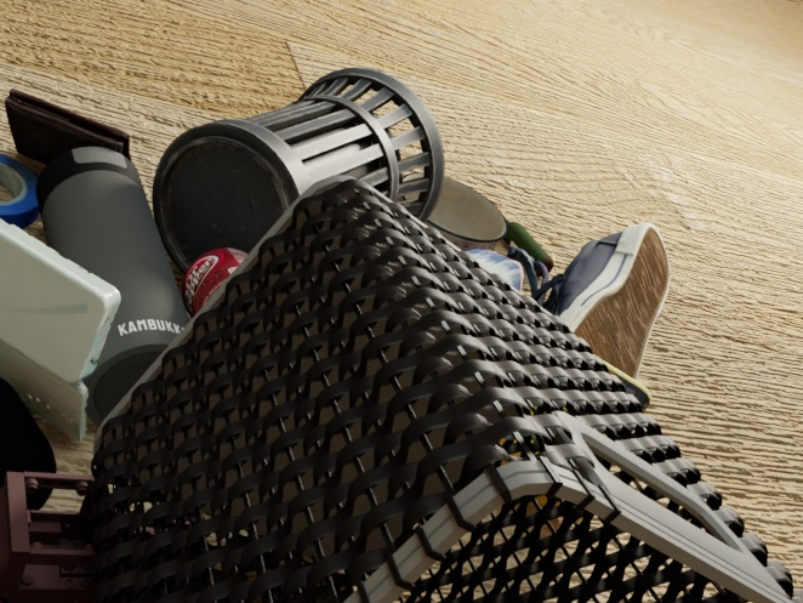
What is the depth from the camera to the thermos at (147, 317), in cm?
80.6
